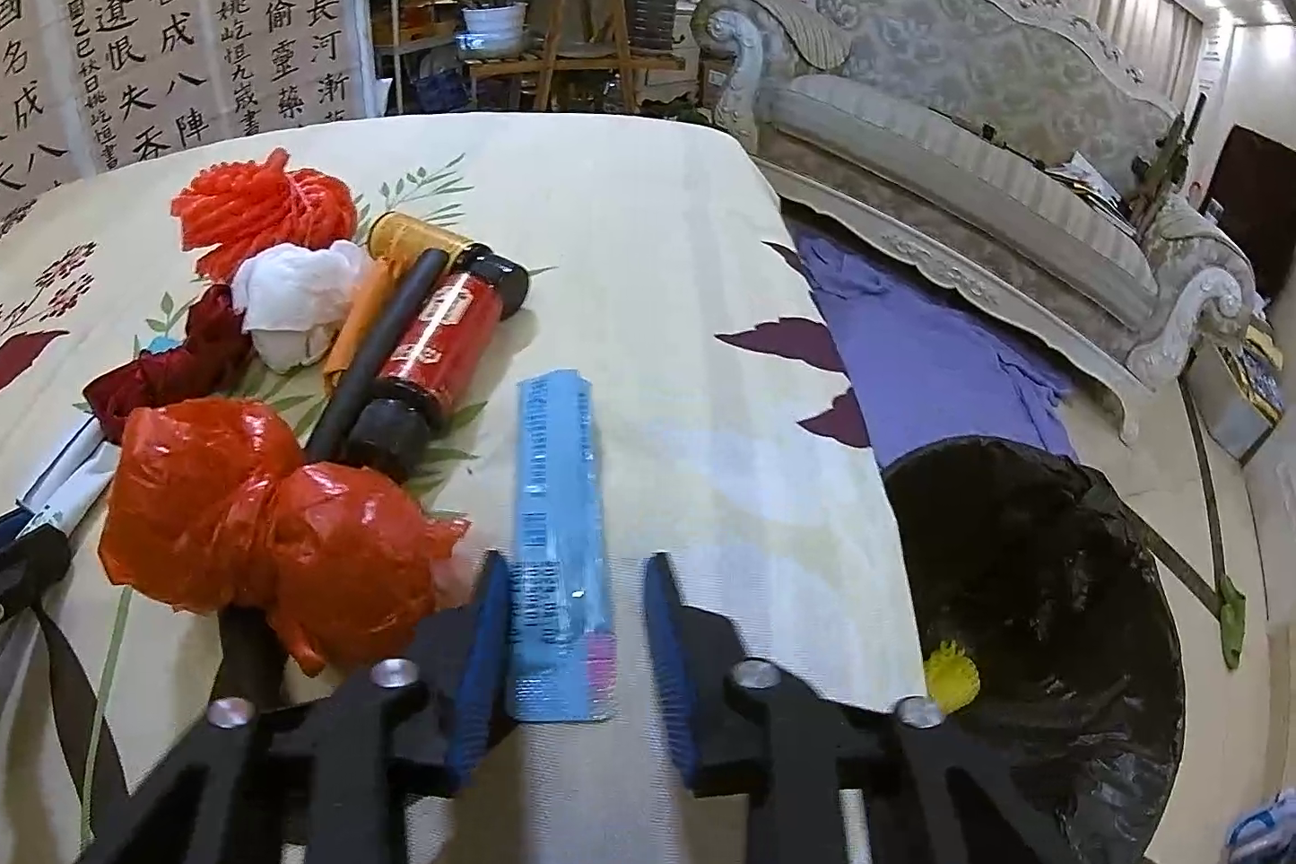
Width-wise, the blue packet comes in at 0.8in.
